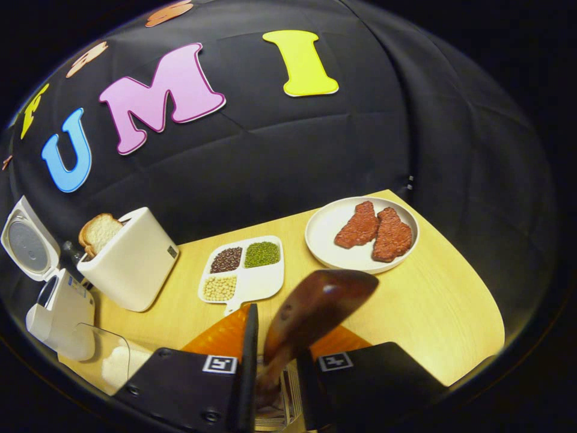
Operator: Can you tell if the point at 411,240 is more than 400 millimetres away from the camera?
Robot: No
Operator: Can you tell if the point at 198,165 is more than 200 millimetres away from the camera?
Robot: Yes
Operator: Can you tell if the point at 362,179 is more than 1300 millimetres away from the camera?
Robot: No
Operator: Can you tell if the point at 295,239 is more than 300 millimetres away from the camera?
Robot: Yes
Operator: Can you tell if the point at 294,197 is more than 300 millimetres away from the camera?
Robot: Yes
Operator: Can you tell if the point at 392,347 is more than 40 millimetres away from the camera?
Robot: Yes
